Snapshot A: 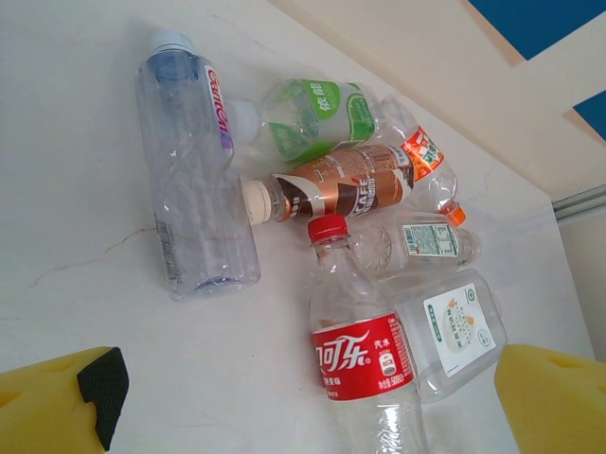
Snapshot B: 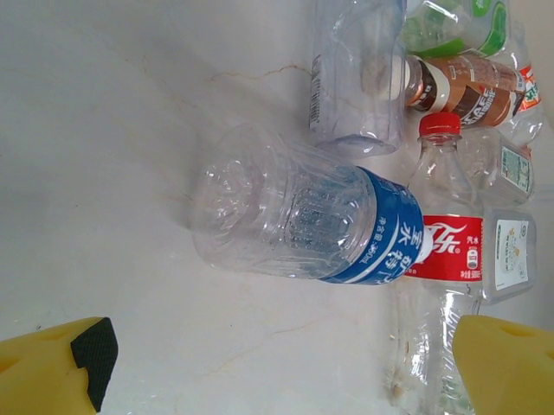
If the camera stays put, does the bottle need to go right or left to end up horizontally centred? Left.
